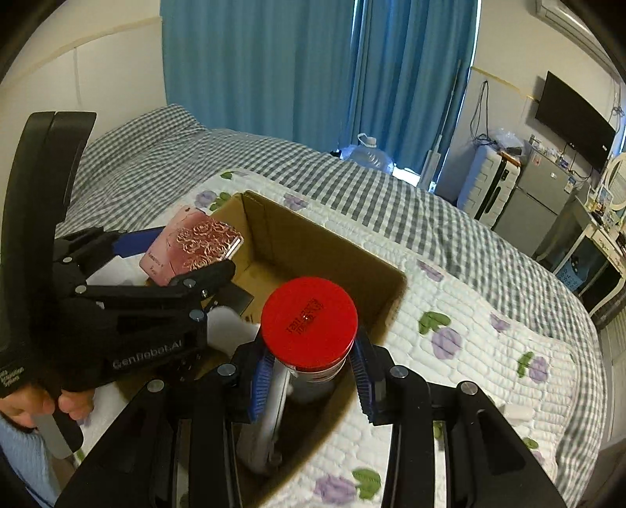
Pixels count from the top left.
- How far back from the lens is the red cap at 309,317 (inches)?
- 3.5 inches.
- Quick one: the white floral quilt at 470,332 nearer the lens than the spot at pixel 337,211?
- Yes.
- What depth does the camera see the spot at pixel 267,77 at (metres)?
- 0.995 metres.
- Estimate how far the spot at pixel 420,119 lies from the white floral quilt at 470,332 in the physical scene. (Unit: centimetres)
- 194.8 centimetres.
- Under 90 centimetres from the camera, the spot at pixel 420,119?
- No.
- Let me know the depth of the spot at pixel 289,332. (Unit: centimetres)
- 8.6 centimetres.
